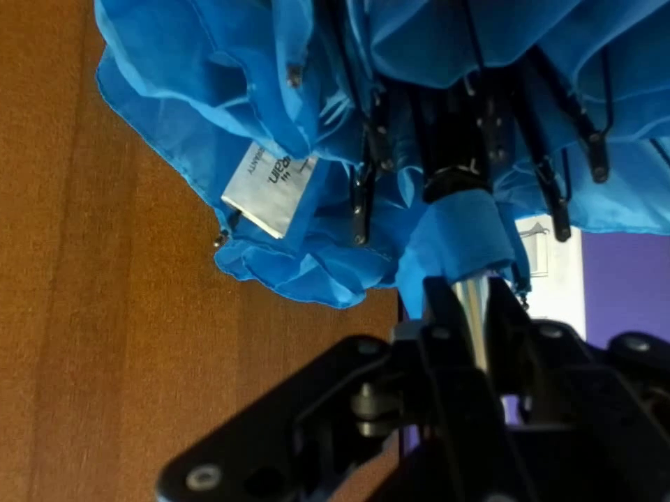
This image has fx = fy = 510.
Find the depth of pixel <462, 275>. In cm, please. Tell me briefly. Looking through the camera, pixel <462, 275> is about 15.4 cm away.
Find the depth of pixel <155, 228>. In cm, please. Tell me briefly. Looking through the camera, pixel <155, 228> is about 46.9 cm away.
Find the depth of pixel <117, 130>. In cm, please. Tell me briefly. Looking through the camera, pixel <117, 130> is about 46.8 cm away.
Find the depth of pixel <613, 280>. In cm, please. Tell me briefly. Looking through the camera, pixel <613, 280> is about 31.8 cm away.
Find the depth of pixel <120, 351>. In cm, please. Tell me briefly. Looking through the camera, pixel <120, 351> is about 44.1 cm away.
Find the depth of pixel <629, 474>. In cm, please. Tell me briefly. Looking through the camera, pixel <629, 474> is about 7.1 cm away.
